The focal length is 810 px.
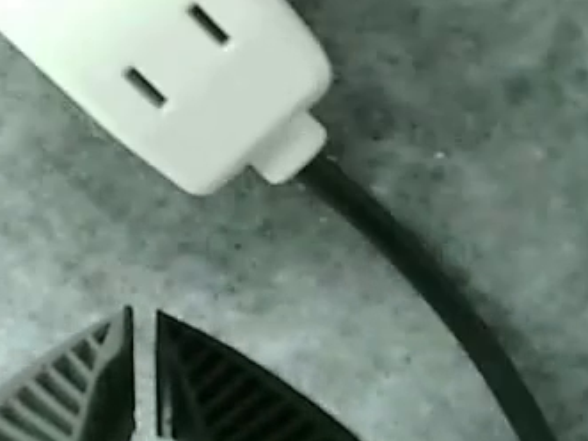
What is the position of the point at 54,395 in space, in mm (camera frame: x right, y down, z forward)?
(-30, 22, 101)

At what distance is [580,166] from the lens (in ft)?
0.391

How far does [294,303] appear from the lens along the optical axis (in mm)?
126

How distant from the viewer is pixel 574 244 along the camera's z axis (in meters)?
0.123

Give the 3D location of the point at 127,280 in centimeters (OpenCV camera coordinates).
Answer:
(-2.6, 0.9, 12.2)

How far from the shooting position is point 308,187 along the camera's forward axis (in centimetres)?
11.6

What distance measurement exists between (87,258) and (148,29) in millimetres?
44

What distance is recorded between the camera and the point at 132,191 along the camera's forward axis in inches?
4.62

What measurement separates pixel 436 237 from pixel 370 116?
0.83 inches

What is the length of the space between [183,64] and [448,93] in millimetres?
40

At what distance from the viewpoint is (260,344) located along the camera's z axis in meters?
0.128

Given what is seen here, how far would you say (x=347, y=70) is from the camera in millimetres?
112

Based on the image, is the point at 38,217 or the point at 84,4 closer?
the point at 84,4

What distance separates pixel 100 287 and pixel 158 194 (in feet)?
0.059

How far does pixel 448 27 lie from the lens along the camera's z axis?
0.110 metres

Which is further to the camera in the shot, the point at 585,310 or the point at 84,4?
the point at 585,310

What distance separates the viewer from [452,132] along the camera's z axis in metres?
0.116

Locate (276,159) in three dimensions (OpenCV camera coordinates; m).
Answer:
(-0.002, -0.008, 0.103)

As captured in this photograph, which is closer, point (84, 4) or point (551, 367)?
point (84, 4)

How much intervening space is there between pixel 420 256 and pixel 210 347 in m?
0.033
